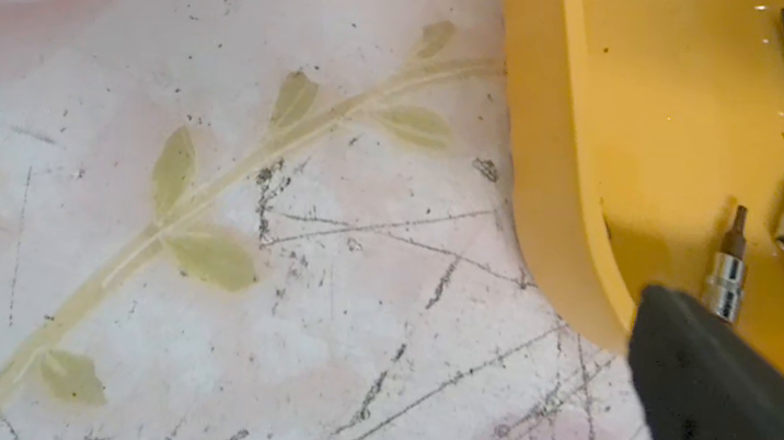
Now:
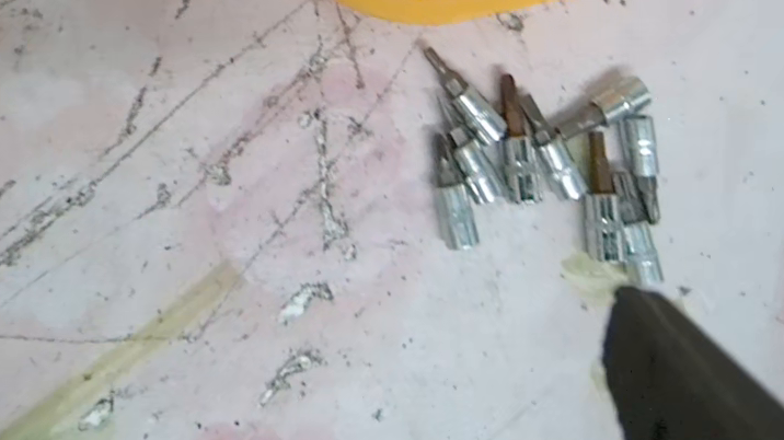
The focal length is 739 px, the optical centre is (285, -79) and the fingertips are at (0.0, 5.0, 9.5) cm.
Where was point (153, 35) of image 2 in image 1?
[403, 319]
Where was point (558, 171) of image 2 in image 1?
out of view
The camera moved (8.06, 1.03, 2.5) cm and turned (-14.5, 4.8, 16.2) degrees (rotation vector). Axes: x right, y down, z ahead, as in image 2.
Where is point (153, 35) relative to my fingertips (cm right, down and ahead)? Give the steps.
Same point in image 1: (403, 319)
Lens distortion: small
With the camera's turn undone = (403, 319) rotated by (14.5, -4.8, -16.2) degrees = (404, 67)
Parallax in x = 404 - 153 = 251 px
Pixels from centre = 404 - 285 = 119 px
Depth = (focal length * move right - pixels from centre * move ahead) / parallax = (739 * 8.06 - 119 * 2.5) / 251 = (5956.34 - 297.5) / 251 = 5658.84 / 251 = 22.5 cm
Right of the camera ≈ -4.0 cm
Down from the camera ≈ 3.3 cm
From the fingertips = (right, down, depth) - fingertips = (-4.0, 3.3, 22.5) - (0.0, 5.0, 9.5) = (-4.0, -1.7, 13.0) cm
Between the fingers? no
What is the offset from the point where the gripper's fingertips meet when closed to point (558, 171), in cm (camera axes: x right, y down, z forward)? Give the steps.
Same point in image 1: out of view, so can't triangulate
Depth ≈ 24.1 cm
Right of the camera ≈ 8.9 cm
Down from the camera ≈ 7.6 cm
From the fingertips = (right, down, depth) - fingertips = (8.9, 7.6, 24.1) - (0.0, 5.0, 9.5) = (8.9, 2.6, 14.6) cm
Between the fingers? no
